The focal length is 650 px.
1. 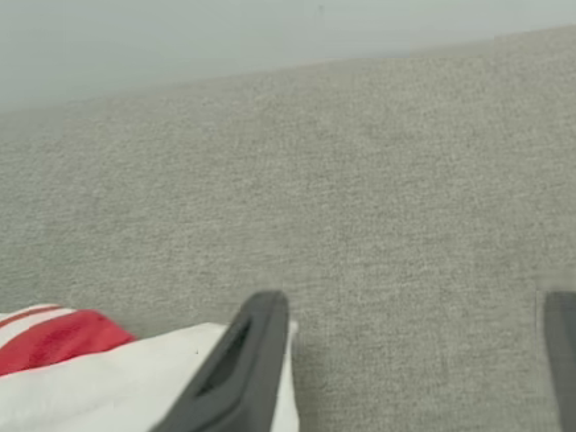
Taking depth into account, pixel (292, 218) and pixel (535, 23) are 37.0 cm apart.
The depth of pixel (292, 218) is 27.3 cm.
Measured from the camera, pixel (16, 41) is 59.8 cm away.
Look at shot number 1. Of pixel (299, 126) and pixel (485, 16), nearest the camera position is pixel (299, 126).
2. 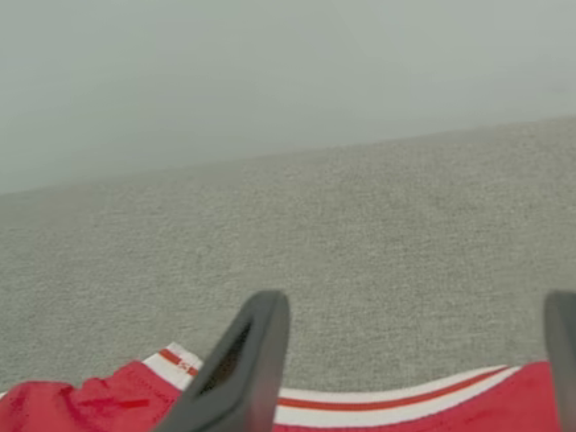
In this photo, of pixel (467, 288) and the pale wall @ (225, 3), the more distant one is the pale wall @ (225, 3).
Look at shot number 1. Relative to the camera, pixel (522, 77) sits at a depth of 32.5 cm.
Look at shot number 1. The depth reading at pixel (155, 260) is 27.5 cm.
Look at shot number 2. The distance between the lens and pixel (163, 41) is 60.2 cm.
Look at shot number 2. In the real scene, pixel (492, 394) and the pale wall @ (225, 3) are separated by 44.9 cm, point to point.
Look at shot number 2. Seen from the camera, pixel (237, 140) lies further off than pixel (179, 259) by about 28.5 cm.
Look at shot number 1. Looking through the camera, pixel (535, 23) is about 53.2 cm away.
